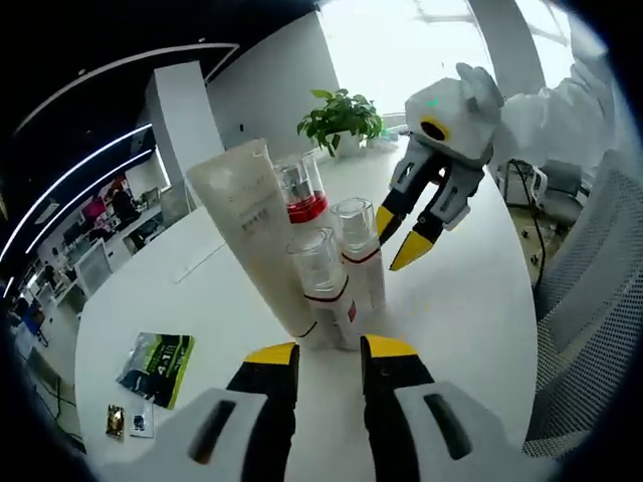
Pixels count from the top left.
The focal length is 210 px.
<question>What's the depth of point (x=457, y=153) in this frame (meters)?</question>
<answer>About 0.143m.</answer>
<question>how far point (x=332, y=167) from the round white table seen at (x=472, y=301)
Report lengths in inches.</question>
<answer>28.8in</answer>
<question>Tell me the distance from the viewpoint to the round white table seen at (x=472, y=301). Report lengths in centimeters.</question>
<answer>Roughly 18.0cm.</answer>
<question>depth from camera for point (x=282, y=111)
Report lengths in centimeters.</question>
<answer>It's 242.1cm away.</answer>
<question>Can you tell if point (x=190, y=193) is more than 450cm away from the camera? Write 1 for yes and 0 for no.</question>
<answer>0</answer>
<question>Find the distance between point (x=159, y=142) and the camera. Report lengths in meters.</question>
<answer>It's 1.993m away.</answer>
